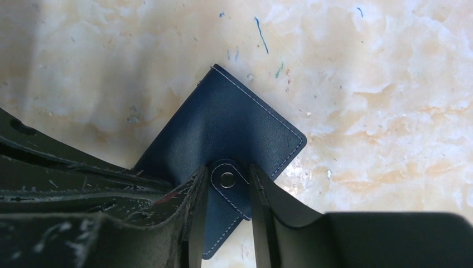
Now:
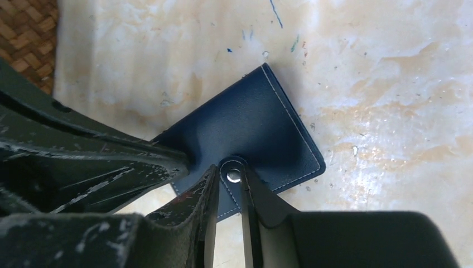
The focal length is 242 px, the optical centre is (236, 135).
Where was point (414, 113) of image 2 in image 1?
[376, 142]
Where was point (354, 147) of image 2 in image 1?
[328, 170]
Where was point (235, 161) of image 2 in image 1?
moved
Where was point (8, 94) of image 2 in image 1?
moved
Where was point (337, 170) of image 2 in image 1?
[313, 192]
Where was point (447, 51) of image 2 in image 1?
[401, 91]
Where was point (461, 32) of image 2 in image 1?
[410, 78]
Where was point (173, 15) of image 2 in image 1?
[149, 22]
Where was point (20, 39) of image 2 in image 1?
out of view
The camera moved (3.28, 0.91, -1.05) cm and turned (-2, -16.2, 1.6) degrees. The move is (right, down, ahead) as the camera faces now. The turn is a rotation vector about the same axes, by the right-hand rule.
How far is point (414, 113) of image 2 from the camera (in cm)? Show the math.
Match in image 1: (376, 142)
Lens distortion: small
Without the rotation = (376, 142) rotated by (2, 16.2, -1.6) degrees = (489, 128)
Parallax in x = 489 - 414 = 75 px
Pixels from centre = 489 - 236 = 253 px
Depth = (focal length * move right - pixels from centre * move ahead) / parallax = (242 * 3.28 - 253 * (-1.05)) / 75 = (793.76 - (-265.65)) / 75 = 1059.41 / 75 = 14.1 cm
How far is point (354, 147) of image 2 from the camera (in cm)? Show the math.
Match in image 1: (328, 170)
Lens distortion: small
Without the rotation = (328, 170) rotated by (2, 16.2, -1.6) degrees = (419, 163)
Parallax in x = 419 - 354 = 65 px
Pixels from centre = 419 - 236 = 183 px
Depth = (focal length * move right - pixels from centre * move ahead) / parallax = (242 * 3.28 - 183 * (-1.05)) / 65 = (793.76 - (-192.15)) / 65 = 985.91 / 65 = 15.2 cm
